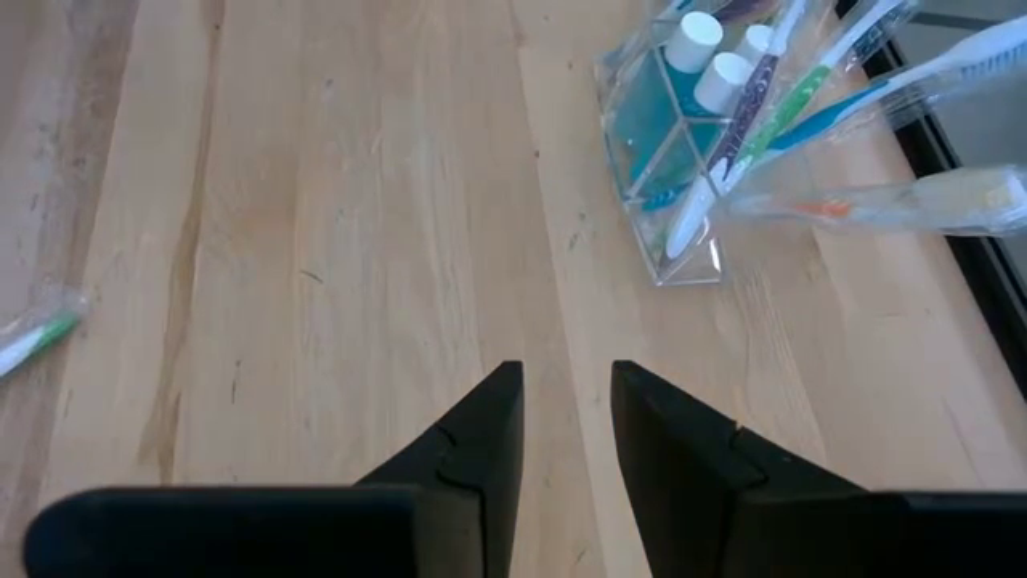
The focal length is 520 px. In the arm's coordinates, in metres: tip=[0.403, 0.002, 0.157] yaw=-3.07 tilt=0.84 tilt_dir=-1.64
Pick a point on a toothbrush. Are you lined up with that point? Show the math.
Toothbrush: pixel (989, 53)
Going straight down, the gripper lands at: (485, 478)
Gap right in the picture ~ 0.192 m
Gap up in the picture ~ 0.155 m
Picture right, in the arm's axes = (cos(yaw), sin(yaw)) = (cos(-3.07), sin(-3.07)) = (-0.997, -0.072)
Picture up, in the arm's axes = (-sin(yaw), cos(yaw)) = (0.072, -0.997)
Move = gap right * picture right + gap up * picture up = 0.192 * (-0.997, -0.072) + 0.155 * (0.072, -0.997) = (-0.180, -0.168) m
New position = tip + move = (0.403, 0.002) + (-0.180, -0.168) = (0.223, -0.166) m
Distance to move = sqrt((-0.180)**2 + (-0.168)**2) = 0.246 m
Lined up (within 0.02 m)? 0.246 >= 0.02, so no
